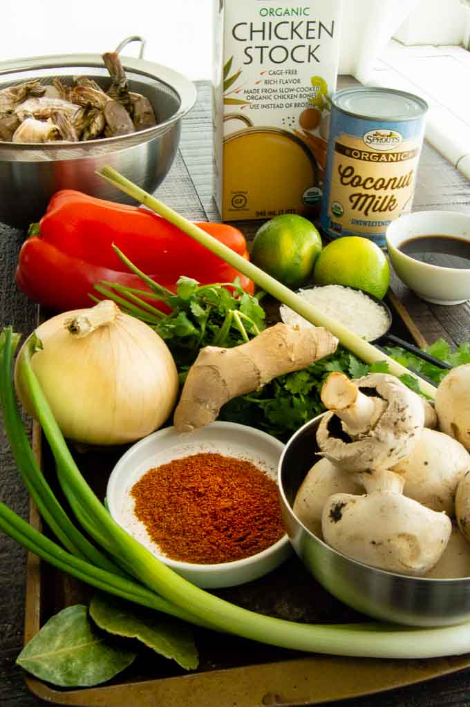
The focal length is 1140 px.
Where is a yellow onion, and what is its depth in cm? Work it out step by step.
Location: (102, 374)
Edge pixels: (36, 334), (170, 412)
Span in the image = sqrt((170 - 36)^2 + (412 - 334)^2) = 155 px
Physical span: about 8.6 cm
Depth = focal length * physical span / span in the image = 1140 * 8.6 / 155 = 63.3 cm
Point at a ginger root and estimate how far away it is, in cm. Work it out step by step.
Location: (247, 369)
Edge pixels: (175, 411), (325, 330)
Span in the image = sqrt((325 - 175)^2 + (411 - 330)^2) = 170 px
Physical span: about 9.8 cm
Depth = focal length * physical span / span in the image = 1140 * 9.8 / 170 = 65.7 cm
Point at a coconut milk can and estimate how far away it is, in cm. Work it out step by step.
Location: (370, 161)
Edge pixels: (354, 235), (386, 89)
Span in the image = sqrt((386 - 354)^2 + (235 - 89)^2) = 149 px
Physical span: about 10.6 cm
Depth = focal length * physical span / span in the image = 1140 * 10.6 / 149 = 81.1 cm
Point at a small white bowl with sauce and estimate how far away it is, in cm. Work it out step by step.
Location: (184, 449)
Edge pixels: (144, 437), (270, 571)
Span in the image = sqrt((270 - 144)^2 + (571 - 437)^2) = 184 px
Physical span: about 10.2 cm
Depth = focal length * physical span / span in the image = 1140 * 10.2 / 184 = 63.2 cm
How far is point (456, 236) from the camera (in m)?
0.811
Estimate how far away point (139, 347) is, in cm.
63.9
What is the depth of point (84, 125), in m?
0.828
